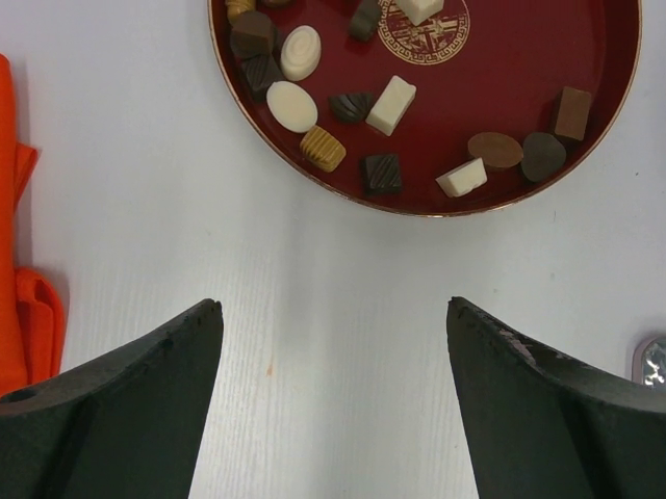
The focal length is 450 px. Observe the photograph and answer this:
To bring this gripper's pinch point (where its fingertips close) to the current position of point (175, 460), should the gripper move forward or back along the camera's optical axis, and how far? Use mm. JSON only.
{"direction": "back", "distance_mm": 45}

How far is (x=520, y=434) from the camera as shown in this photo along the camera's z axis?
0.288 ft

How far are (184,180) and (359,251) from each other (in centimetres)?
13.1

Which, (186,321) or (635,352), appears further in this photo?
(635,352)

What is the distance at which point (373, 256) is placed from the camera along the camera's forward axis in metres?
0.314

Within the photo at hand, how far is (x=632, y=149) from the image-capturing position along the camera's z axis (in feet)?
1.083

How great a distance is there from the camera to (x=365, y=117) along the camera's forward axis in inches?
12.49

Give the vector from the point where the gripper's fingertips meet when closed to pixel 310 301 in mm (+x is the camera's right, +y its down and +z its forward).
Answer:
(-15, 17, 160)

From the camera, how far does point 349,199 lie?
29.3cm

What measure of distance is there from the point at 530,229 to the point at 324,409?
193 mm

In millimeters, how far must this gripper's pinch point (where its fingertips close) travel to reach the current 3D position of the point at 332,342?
165

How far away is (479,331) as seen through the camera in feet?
0.368

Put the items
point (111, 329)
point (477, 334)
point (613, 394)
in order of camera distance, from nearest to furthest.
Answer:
point (613, 394) → point (477, 334) → point (111, 329)

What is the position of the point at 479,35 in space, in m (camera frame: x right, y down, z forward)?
(0.108, -0.158, 0.329)

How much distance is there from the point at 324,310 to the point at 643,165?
10.24 inches

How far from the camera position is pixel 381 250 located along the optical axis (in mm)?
315

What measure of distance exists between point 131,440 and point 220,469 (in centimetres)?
24.4

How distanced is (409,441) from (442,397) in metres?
0.037

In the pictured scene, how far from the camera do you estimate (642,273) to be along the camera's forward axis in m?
0.321

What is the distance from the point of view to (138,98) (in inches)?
12.50

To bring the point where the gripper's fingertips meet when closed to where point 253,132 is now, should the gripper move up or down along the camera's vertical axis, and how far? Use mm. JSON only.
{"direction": "up", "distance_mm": 102}

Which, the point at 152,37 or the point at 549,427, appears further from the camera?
the point at 152,37

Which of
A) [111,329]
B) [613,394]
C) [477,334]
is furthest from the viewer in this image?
[111,329]

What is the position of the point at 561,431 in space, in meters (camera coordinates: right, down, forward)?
(0.037, 0.030, 0.072)

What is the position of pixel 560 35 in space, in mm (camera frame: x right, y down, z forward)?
(170, -160, 332)

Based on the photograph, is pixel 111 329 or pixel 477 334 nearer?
pixel 477 334

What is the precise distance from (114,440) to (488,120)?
31.5 centimetres
